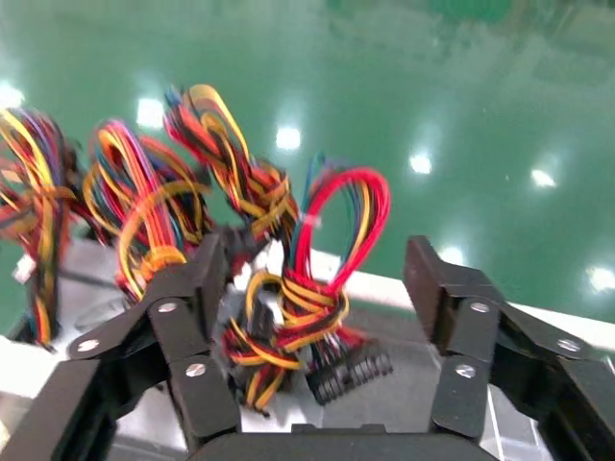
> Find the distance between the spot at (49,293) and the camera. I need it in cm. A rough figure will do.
24
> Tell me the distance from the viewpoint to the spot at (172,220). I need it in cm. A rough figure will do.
24
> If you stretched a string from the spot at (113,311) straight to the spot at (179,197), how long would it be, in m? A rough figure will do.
0.08
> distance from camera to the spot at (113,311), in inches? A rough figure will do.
10
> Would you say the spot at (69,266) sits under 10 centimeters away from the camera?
no
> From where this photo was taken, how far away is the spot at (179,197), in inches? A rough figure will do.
10
